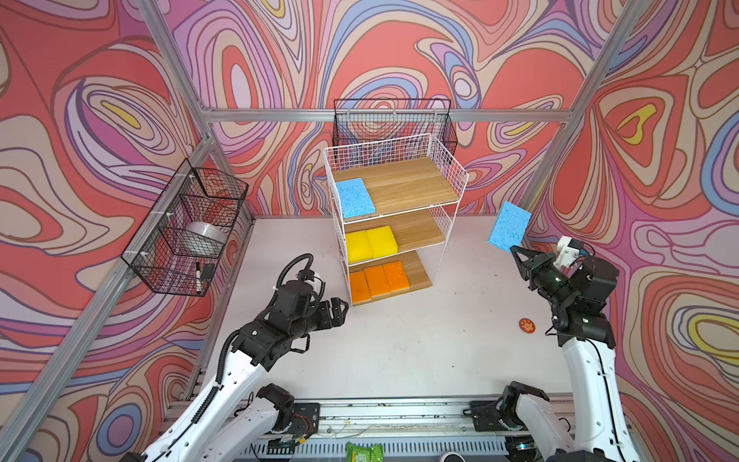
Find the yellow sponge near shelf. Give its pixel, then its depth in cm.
(358, 248), 77.9 cm
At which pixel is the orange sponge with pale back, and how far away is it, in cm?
(361, 293), 96.2 cm
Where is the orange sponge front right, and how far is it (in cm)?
(395, 273), 101.0 cm
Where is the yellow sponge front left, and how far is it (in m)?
(382, 240), 0.794 m
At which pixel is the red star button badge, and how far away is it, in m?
(525, 323), 0.924 m
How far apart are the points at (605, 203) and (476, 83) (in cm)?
52.6
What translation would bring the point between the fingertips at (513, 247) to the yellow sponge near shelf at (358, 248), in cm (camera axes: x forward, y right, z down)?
5.5, -39.9, 0.4
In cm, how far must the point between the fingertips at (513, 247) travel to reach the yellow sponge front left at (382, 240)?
34.3
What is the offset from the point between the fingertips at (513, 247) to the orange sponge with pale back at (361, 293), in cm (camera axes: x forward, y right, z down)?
23.8, -40.0, 16.2
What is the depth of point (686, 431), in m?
0.610
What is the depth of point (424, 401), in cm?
78.0
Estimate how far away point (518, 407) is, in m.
0.640
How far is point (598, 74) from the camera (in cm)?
83.1
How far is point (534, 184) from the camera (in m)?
1.153
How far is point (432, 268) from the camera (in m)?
1.068
